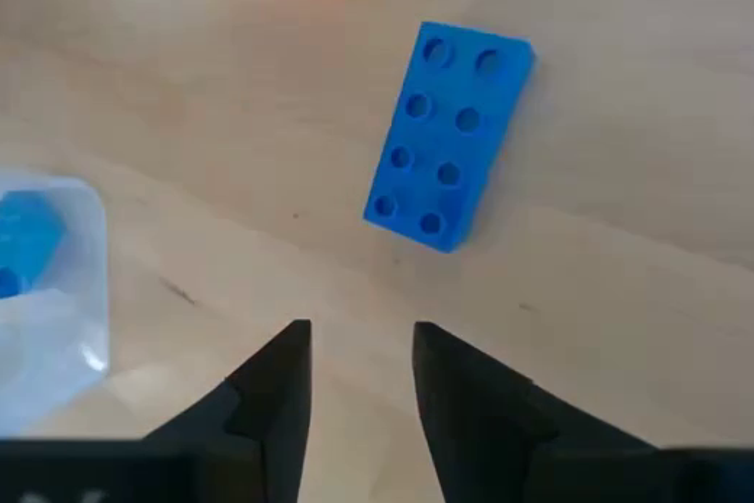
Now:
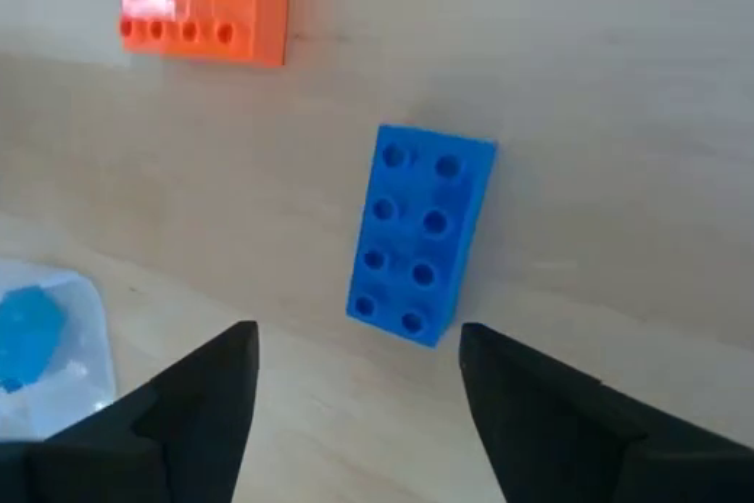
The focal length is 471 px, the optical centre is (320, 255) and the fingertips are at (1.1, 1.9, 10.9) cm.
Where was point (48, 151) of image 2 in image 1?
[63, 53]
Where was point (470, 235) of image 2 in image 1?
[500, 137]
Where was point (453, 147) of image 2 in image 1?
[494, 43]
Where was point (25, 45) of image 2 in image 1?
out of view
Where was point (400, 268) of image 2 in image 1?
[426, 167]
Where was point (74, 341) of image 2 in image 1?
[72, 250]
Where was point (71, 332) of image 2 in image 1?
[70, 240]
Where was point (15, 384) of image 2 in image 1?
[8, 291]
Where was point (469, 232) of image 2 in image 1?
[499, 133]
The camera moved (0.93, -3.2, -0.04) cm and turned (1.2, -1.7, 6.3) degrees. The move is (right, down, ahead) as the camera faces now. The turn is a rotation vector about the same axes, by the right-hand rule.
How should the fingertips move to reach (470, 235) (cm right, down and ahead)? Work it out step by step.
In image 1: (500, 137)
Lens distortion: small
With the camera's turn undone = (500, 137) rotated by (-1.2, 1.7, -6.3) degrees = (501, 126)
Disparity in y = 126 - 235 = -109 px
Pixels from centre = 126 - 255 = -129 px
Depth = (focal length × move down - pixels from centre × move ahead) / disparity = (471 × (-3.2) - (-129) × (-0.04)) / (-109) = (-1507.2 - 5.16) / (-109) = -1512.36 / (-109) = 13.9 cm
Right of the camera = (x - centre x) × depth / focal length = (470 - 320) × 13.9 / 471 = 4.4 cm
Down from the camera = (y - centre y) × depth / focal length = (235 - 255) × 13.9 / 471 = -0.6 cm
From the fingertips = (right, down, depth) - fingertips = (4.4, -0.6, 13.9) - (1.1, 1.9, 10.9) = (3.3, -2.5, 3.0) cm
If I closed now, would that point be between the fingertips? no
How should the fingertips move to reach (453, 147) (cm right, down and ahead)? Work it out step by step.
In image 1: (494, 43)
Lens distortion: small
With the camera's turn undone = (494, 43) rotated by (-1.2, 1.7, -6.3) degrees = (484, 34)
Disparity in y = 34 - 147 = -113 px
Pixels from centre = 34 - 255 = -221 px
Depth = (focal length × move down - pixels from centre × move ahead) / disparity = (471 × (-3.2) - (-221) × (-0.04)) / (-113) = (-1507.2 - 8.84) / (-113) = -1516.04 / (-113) = 13.4 cm
Right of the camera = (x - centre x) × depth / focal length = (453 - 320) × 13.4 / 471 = 3.8 cm
Down from the camera = (y - centre y) × depth / focal length = (147 - 255) × 13.4 / 471 = -3.1 cm
From the fingertips = (right, down, depth) - fingertips = (3.8, -3.1, 13.4) - (1.1, 1.9, 10.9) = (2.7, -5.0, 2.5) cm
If I closed now, would that point be between the fingertips? no
